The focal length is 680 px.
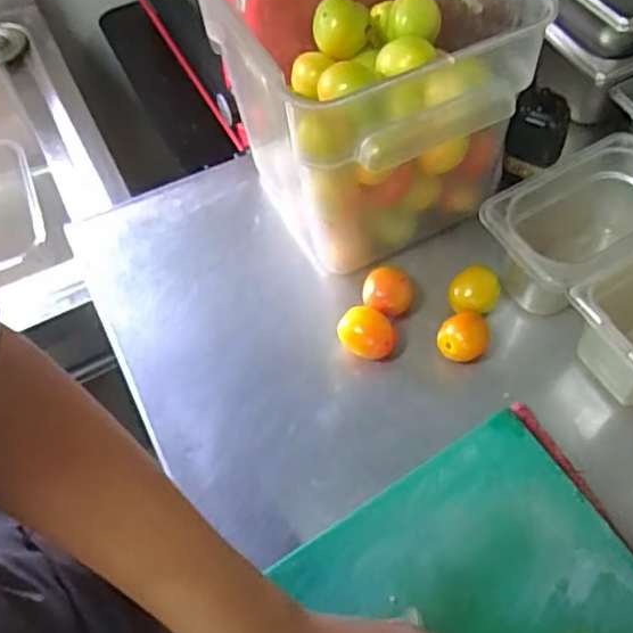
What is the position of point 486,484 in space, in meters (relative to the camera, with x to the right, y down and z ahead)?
(0.129, 0.126, 0.505)

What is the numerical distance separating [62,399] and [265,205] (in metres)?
0.34

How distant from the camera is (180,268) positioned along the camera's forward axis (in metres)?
0.65

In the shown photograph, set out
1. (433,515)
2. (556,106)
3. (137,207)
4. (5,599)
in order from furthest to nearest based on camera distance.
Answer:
(137,207)
(556,106)
(433,515)
(5,599)

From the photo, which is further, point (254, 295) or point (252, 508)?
point (254, 295)

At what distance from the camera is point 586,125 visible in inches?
28.20

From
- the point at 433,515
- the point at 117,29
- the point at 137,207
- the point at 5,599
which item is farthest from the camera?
the point at 117,29

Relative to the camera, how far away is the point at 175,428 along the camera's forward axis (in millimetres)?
569

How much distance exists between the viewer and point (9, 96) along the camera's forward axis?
3.513 ft

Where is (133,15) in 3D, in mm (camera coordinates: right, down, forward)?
(-294, -491, 1124)

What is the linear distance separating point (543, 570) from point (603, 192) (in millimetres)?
332

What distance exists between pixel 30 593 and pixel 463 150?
458mm

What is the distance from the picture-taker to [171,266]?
2.142ft

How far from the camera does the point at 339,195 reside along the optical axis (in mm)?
529

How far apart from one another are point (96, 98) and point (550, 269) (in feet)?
3.11

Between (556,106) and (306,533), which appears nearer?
(306,533)

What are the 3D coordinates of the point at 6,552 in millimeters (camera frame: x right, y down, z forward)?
(-211, 162, 500)

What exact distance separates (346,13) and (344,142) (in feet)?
0.59

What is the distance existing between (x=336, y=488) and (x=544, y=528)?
15.9 cm

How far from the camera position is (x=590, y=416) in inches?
21.44

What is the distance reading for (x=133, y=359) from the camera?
0.60 metres

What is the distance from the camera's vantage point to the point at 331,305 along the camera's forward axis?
2.059 ft

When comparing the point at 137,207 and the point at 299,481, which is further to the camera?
the point at 137,207
